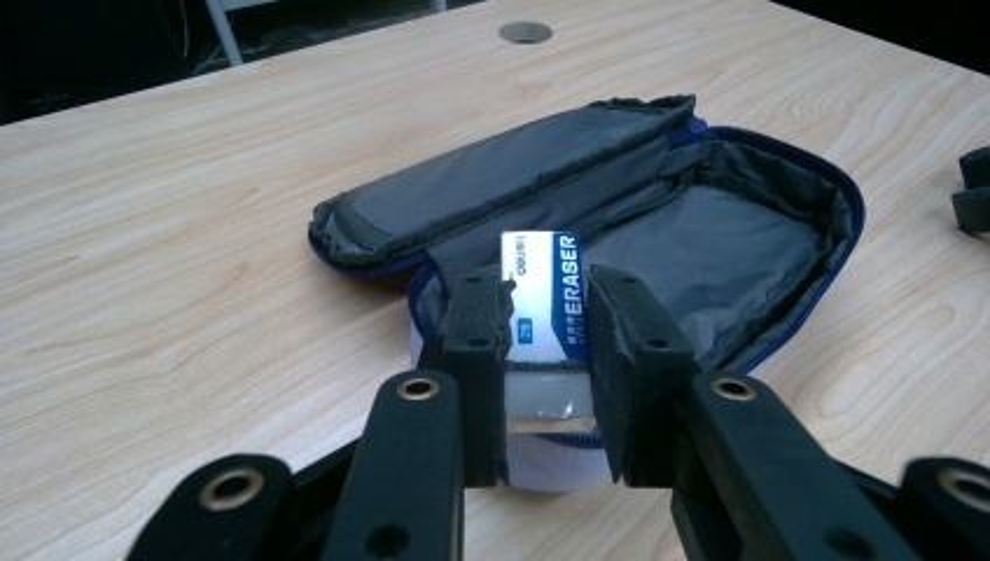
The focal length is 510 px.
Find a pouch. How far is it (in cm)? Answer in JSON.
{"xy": [703, 206], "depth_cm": 28.6}
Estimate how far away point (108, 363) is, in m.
0.227
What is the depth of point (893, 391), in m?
0.217
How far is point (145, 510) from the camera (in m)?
0.184
